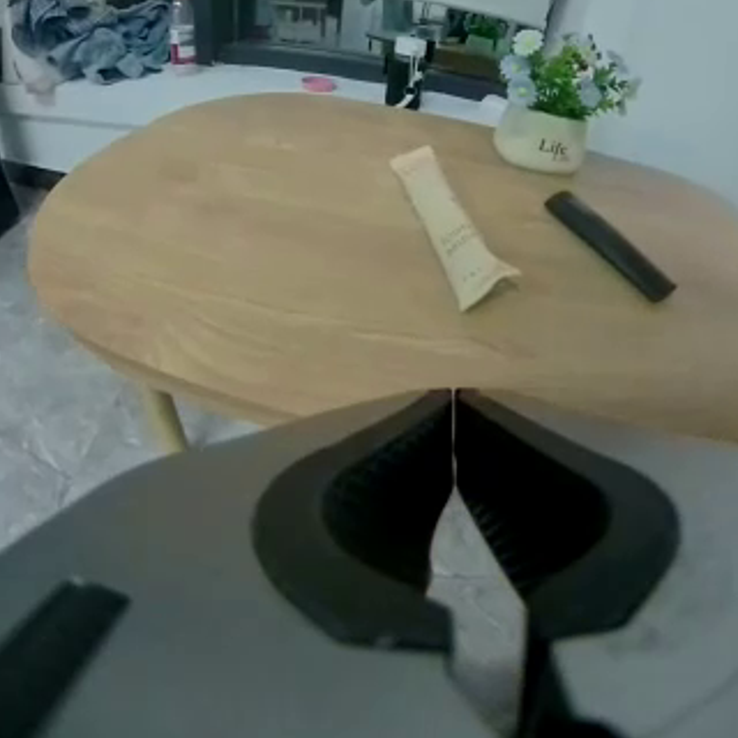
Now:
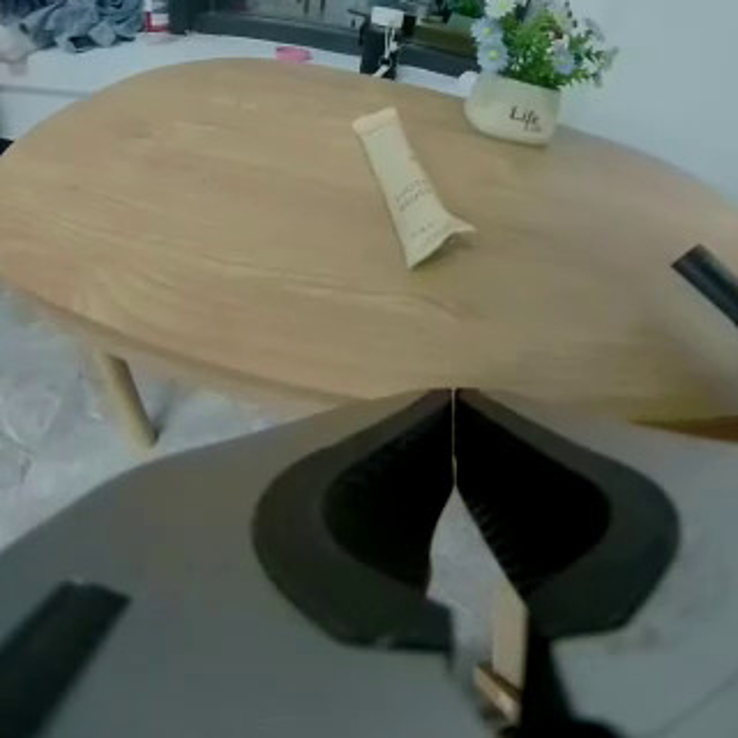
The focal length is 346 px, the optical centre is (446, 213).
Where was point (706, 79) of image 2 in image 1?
[726, 96]
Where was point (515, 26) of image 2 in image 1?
[541, 61]
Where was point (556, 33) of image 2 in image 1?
[581, 65]
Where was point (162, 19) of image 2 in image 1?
[189, 51]
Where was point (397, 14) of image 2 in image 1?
[420, 44]
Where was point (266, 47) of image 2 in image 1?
[292, 78]
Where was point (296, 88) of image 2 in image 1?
[329, 125]
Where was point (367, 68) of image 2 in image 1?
[392, 97]
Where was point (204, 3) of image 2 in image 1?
[228, 34]
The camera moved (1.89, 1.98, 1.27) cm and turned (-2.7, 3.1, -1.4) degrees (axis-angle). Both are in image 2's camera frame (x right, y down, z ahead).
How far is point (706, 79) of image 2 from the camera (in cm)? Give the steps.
In image 1: (726, 96)
Lens distortion: too large to triangulate
Depth by eye ≈ 63.1 cm
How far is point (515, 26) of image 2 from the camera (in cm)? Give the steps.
In image 1: (541, 61)
Lens distortion: too large to triangulate
Depth by eye ≈ 35.6 cm
